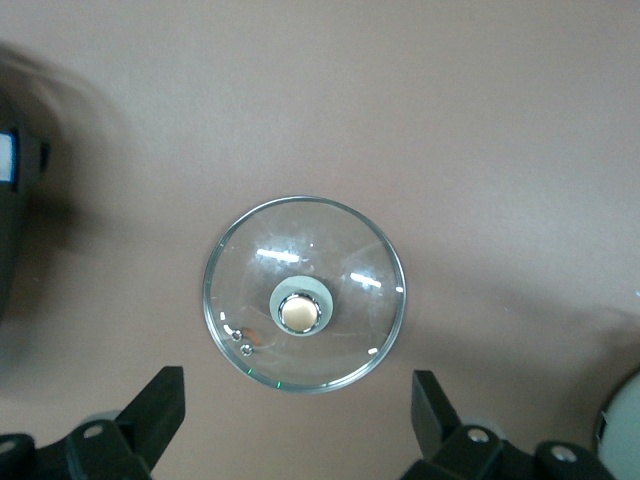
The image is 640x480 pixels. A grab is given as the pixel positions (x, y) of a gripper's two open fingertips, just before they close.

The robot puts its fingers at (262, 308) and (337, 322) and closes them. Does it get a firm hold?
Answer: Yes

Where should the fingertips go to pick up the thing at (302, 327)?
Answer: [[280, 335], [333, 280]]

